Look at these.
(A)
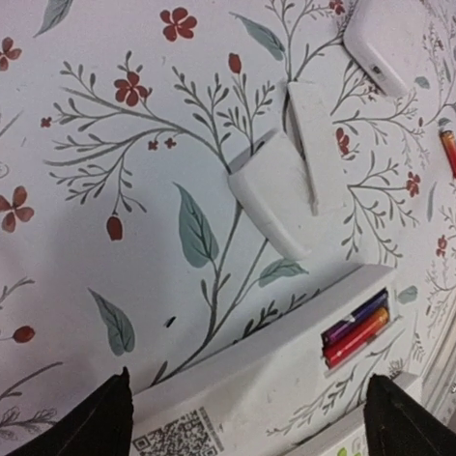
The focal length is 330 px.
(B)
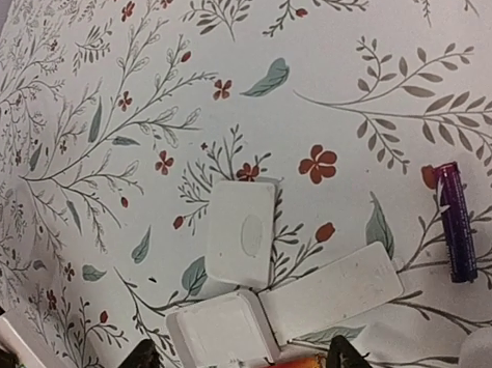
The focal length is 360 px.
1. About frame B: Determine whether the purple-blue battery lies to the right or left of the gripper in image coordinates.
right
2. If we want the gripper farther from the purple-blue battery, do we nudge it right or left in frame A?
left
